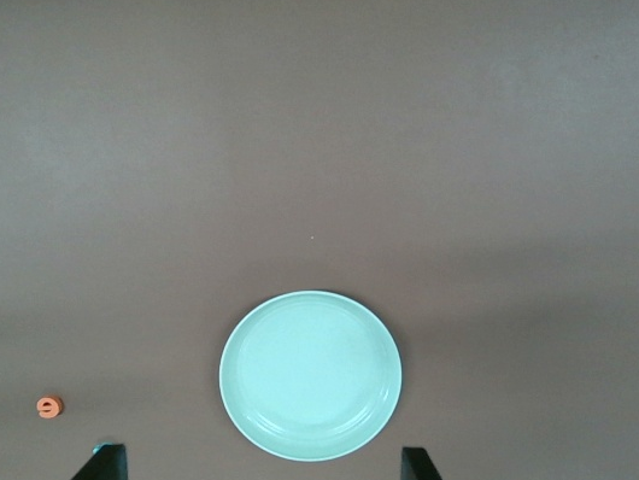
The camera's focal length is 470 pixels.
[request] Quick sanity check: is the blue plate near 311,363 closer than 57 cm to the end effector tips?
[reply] yes
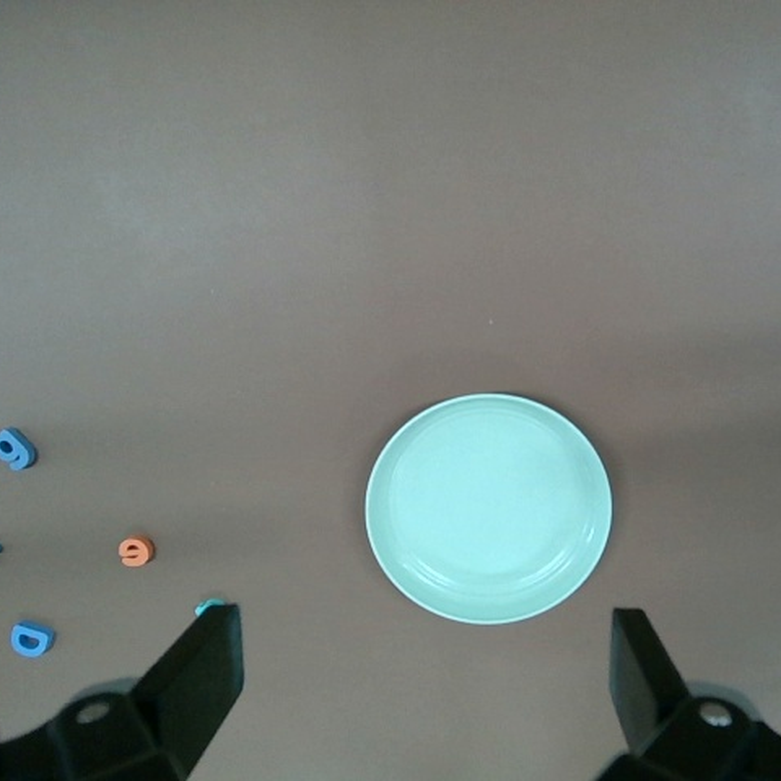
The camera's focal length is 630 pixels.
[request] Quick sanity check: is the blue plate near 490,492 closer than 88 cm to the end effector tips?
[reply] yes
